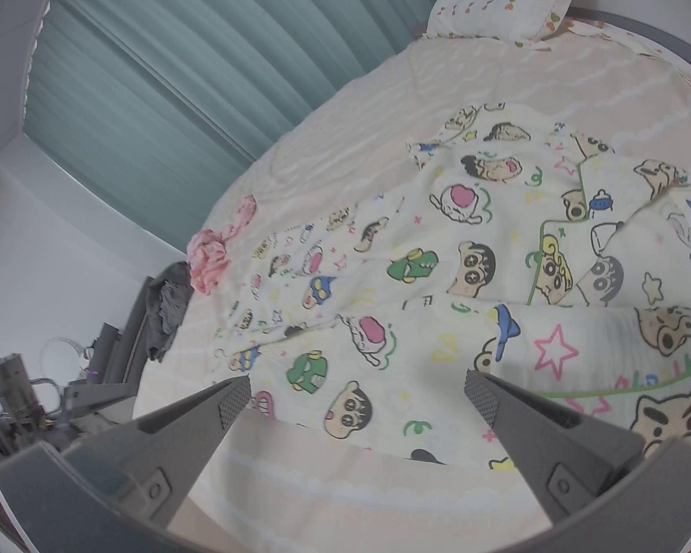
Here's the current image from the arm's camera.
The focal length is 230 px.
Pixel (x=457, y=461) has a depth from the camera of five inches.
As the crow flies, pixel (x=285, y=266) to pixel (x=186, y=128) is sixty-seven inches.
Pixel (x=192, y=323) lies at a distance from pixel (x=457, y=461) of about twenty-seven inches.
The real-world distance between pixel (x=445, y=421) and pixel (x=346, y=295) is approximately six inches.
